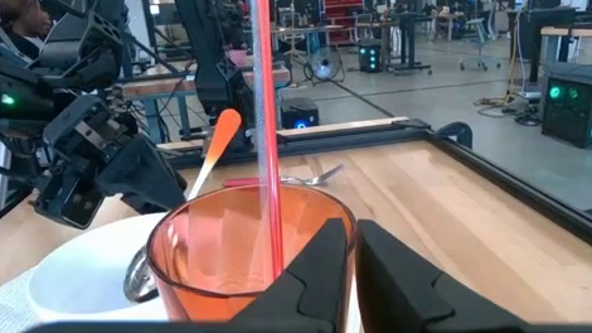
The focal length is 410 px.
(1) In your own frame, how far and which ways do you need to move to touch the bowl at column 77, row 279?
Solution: 26.1 centimeters to the left, 19.9 centimeters down and 26.2 centimeters forward.
